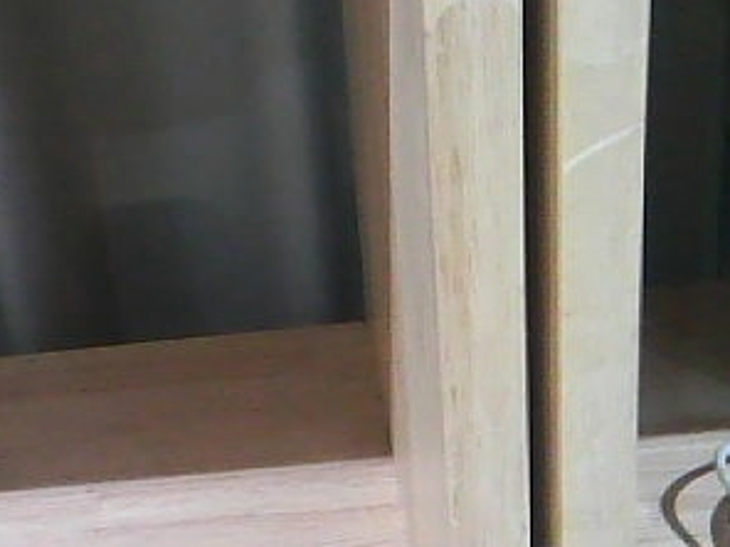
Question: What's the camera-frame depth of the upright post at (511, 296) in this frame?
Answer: 24.7 centimetres

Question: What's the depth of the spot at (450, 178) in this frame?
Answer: 23.9 centimetres

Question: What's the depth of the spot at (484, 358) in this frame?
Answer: 25.0 centimetres

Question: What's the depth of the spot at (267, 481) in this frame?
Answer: 45.1 centimetres

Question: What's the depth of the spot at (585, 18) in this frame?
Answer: 22.6 centimetres

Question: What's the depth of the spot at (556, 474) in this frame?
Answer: 25.9 centimetres

